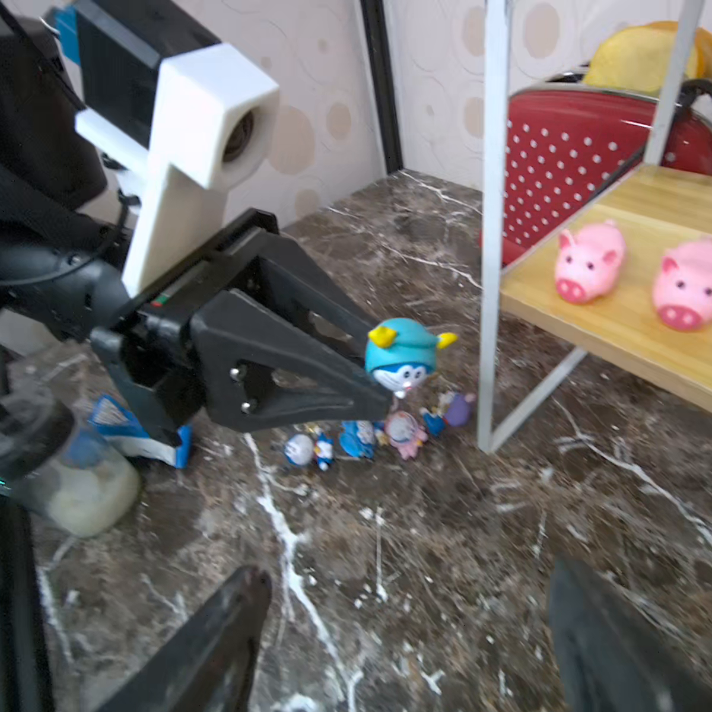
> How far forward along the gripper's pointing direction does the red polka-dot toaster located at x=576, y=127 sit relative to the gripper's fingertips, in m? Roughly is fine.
0.35 meters forward.
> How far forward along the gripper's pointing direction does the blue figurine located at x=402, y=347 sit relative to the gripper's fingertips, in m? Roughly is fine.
0.07 meters forward.
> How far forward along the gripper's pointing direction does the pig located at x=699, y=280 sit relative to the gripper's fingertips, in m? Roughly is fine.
0.11 meters forward.
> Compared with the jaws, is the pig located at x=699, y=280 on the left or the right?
Confirmed: right.
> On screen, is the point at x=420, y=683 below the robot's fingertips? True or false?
True.
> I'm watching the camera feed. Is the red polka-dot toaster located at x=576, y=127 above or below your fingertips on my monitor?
The red polka-dot toaster located at x=576, y=127 appears above the fingertips in the 2D image.
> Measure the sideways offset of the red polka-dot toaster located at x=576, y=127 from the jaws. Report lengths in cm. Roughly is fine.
15 centimeters right or so.
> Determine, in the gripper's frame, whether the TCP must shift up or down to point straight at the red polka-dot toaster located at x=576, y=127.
Move up.
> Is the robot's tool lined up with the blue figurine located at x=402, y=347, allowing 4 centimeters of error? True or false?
True.
